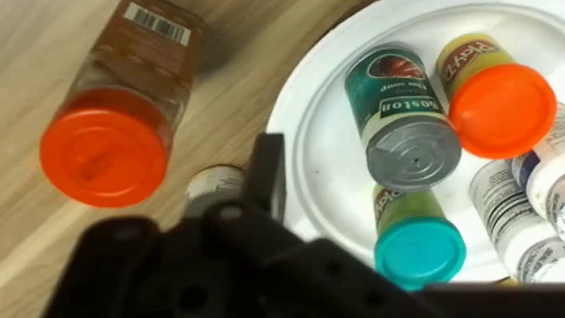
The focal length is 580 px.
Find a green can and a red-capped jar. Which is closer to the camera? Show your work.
Green can: pixel (404, 118), depth ≈ 26.2 cm
Red-capped jar: pixel (128, 95), depth ≈ 21.0 cm
Comparison: 21.0 < 26.2
Closer to the camera: red-capped jar
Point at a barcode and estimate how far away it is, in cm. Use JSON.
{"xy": [157, 25], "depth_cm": 26.5}
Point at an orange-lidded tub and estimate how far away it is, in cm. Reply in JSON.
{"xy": [493, 95], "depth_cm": 27.0}
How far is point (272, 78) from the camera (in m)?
0.318
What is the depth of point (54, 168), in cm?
20.7
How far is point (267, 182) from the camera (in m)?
0.128
